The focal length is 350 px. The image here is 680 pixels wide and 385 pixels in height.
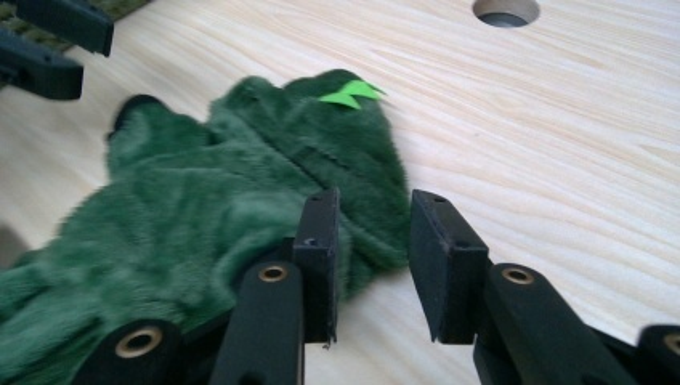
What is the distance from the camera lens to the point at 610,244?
0.167 m

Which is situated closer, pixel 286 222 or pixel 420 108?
pixel 286 222

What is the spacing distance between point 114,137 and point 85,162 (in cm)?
6.3

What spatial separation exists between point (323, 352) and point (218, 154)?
10.7 centimetres

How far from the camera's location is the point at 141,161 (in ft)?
0.587

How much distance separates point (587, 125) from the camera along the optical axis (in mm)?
205

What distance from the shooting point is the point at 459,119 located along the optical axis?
219mm

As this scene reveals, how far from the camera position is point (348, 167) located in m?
0.173

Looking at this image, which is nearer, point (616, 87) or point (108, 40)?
point (108, 40)

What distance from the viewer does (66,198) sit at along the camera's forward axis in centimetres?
22.0

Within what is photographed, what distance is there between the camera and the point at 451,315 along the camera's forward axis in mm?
76

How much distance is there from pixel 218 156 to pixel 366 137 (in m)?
0.075

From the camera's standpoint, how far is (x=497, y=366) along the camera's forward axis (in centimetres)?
6.5

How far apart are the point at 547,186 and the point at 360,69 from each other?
146mm

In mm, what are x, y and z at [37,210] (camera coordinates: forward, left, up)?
(217, 189, -12)

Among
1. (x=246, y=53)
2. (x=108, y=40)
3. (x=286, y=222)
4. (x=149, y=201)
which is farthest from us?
(x=246, y=53)

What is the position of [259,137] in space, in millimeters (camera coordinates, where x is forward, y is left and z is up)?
(184, 42, 29)

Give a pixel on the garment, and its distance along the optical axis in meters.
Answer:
[223, 199], 0.155 meters
